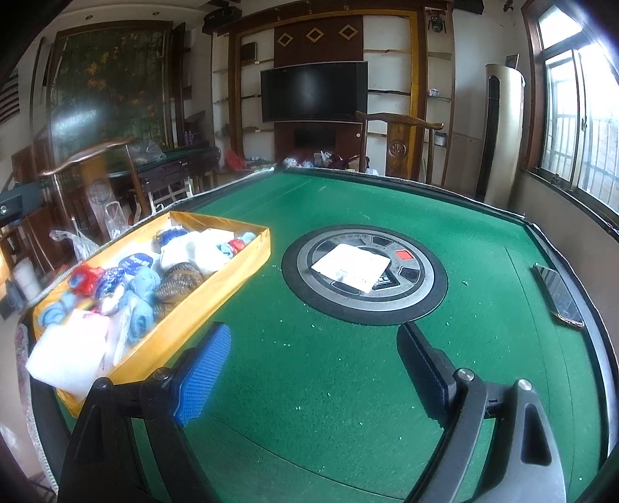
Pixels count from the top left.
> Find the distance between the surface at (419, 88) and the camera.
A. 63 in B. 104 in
A
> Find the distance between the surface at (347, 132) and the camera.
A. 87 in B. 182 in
A
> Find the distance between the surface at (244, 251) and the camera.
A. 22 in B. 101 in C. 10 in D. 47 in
C
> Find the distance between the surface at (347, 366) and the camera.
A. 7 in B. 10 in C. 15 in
A
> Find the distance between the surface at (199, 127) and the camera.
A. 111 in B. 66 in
A
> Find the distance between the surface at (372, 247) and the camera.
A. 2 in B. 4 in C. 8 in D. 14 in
D
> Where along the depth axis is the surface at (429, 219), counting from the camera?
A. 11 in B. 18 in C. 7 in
B
